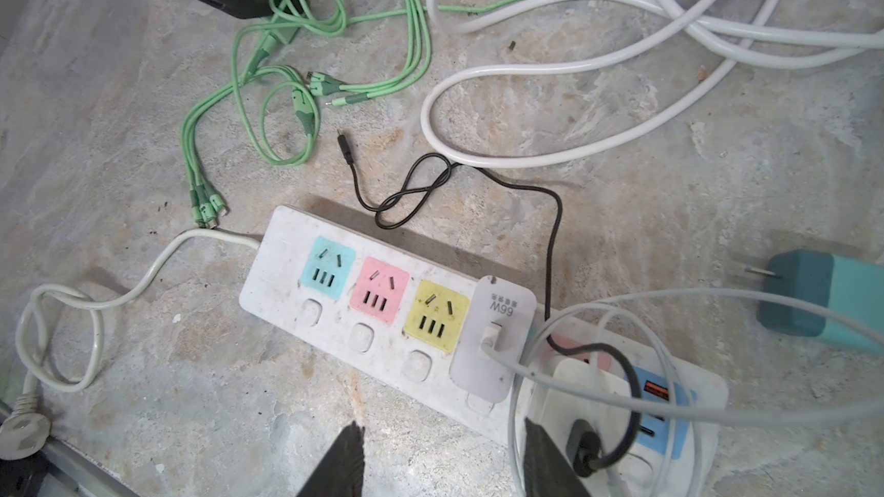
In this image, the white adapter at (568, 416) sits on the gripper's right.
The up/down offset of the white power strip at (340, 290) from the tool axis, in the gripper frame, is 42 mm down.
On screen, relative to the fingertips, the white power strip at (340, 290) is higher.
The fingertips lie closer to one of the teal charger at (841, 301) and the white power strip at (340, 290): the white power strip.
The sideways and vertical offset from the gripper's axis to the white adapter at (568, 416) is 52 mm right and 31 mm down.
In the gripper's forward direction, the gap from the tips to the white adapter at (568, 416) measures 33 mm.
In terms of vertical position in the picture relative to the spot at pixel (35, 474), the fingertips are further up.
